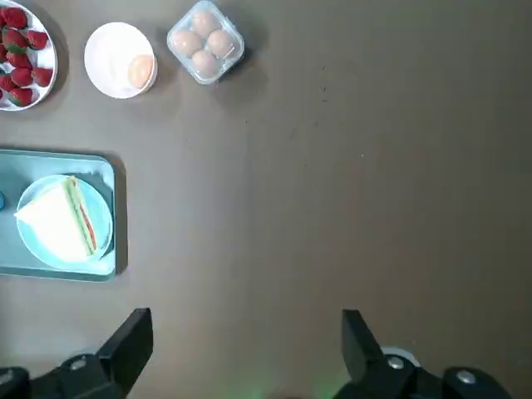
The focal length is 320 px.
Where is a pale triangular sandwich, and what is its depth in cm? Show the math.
Position in the image: (56, 215)
Edge pixels: (43, 193), (88, 257)
Size in the image = √((88 − 43)² + (257 − 193)²) = 78 px
True size ≈ 13.8 cm
Depth = focal length × true size / size in the image = 320 × 13.8 / 78 = 56.6 cm
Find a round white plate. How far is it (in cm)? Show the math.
Position in the image: (115, 43)
Edge pixels: (86, 71), (152, 49)
Size in the image = √((152 − 86)² + (71 − 49)²) = 70 px
True size ≈ 12.0 cm
Depth = focal length × true size / size in the image = 320 × 12.0 / 70 = 54.9 cm
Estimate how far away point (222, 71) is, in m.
0.532
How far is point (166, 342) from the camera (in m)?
0.666
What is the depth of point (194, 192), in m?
0.605
